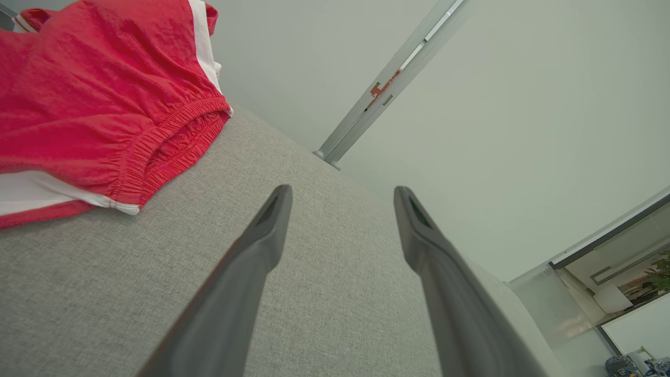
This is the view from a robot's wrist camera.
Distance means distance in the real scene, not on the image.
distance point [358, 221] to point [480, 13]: 0.589 meters
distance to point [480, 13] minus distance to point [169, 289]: 0.412 meters
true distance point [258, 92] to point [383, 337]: 0.660 meters
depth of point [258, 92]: 0.710 meters
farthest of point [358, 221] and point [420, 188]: point [420, 188]
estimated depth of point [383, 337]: 0.266 meters
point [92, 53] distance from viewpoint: 0.212 meters
